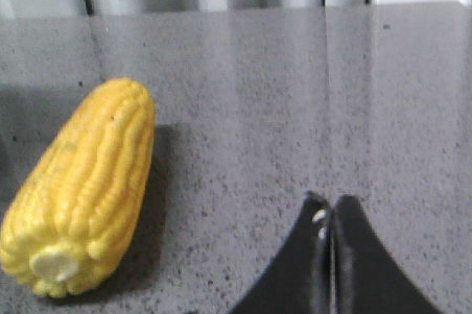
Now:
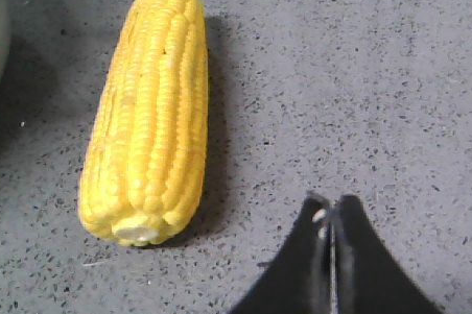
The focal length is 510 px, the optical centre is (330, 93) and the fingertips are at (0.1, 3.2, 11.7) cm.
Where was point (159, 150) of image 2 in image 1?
[94, 182]
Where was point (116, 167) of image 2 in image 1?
[47, 192]
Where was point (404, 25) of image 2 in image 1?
[342, 127]
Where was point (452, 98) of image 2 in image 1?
[387, 175]
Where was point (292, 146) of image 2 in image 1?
[231, 216]
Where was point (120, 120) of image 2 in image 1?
[59, 161]
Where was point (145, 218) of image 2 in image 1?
[68, 247]
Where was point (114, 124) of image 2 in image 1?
[52, 165]
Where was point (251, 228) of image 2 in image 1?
[180, 284]
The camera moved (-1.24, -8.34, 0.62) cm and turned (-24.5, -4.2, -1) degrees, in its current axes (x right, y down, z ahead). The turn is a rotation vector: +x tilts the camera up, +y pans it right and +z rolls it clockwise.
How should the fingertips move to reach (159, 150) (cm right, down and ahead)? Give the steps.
In image 1: (94, 182)
Lens distortion: small
With the camera's turn undone = (94, 182) rotated by (24.5, 4.2, 1) degrees = (135, -43)
Shift in y = -43 - 150 = -193 px
Pixels from centre = -43 - 93 = -136 px
Depth = (focal length * move down - pixels from centre * move ahead) / shift = (510 * (-8.34) - (-136) * 0.62) / (-193) = (-4253.4 - (-84.32)) / (-193) = -4169.08 / (-193) = 21.6 cm
Right of the camera = (x - centre x) * depth / focal length = (159 - 330) * 21.6 / 510 = -7.2 cm
Down from the camera = (y - centre y) * depth / focal length = (150 - 93) * 21.6 / 510 = 2.4 cm
Offset = (right, down, depth) - fingertips = (-7.2, 2.4, 21.6) - (0.1, 3.2, 11.7) = (-7.3, -0.8, 9.9) cm
Between the fingers? no
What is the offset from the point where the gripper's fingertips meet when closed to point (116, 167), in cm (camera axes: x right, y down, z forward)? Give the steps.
In image 1: (47, 192)
Lens distortion: small
With the camera's turn undone = (47, 192) rotated by (24.5, 4.2, 1) degrees = (92, -34)
Shift in y = -34 - 167 = -201 px
Pixels from centre = -34 - 93 = -127 px
Depth = (focal length * move down - pixels from centre * move ahead) / shift = (510 * (-8.34) - (-127) * 0.62) / (-201) = (-4253.4 - (-78.74)) / (-201) = -4174.66 / (-201) = 20.8 cm
Right of the camera = (x - centre x) * depth / focal length = (116 - 330) * 20.8 / 510 = -8.7 cm
Down from the camera = (y - centre y) * depth / focal length = (167 - 93) * 20.8 / 510 = 3.0 cm
Offset = (right, down, depth) - fingertips = (-8.7, 3.0, 20.8) - (0.1, 3.2, 11.7) = (-8.8, -0.2, 9.1) cm
Between the fingers? no
